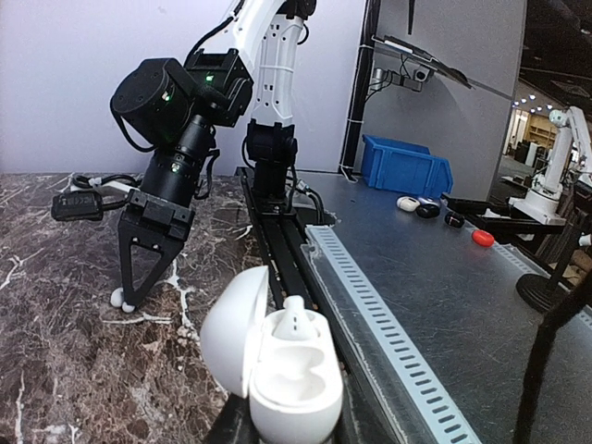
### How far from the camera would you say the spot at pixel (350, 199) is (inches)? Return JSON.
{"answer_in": 26.5}

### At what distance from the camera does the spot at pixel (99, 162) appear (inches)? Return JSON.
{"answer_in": 27.8}

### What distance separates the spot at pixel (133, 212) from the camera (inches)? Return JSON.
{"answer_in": 10.7}

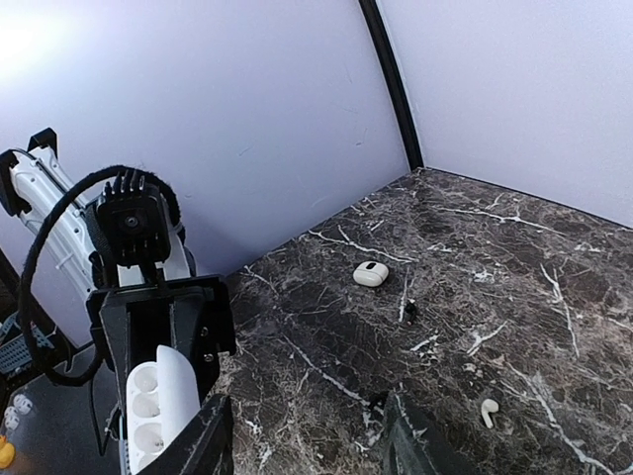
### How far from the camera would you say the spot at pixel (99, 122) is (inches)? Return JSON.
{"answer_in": 21.7}

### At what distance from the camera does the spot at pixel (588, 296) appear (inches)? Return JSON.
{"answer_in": 13.1}

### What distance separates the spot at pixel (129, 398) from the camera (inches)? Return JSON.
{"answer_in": 5.0}

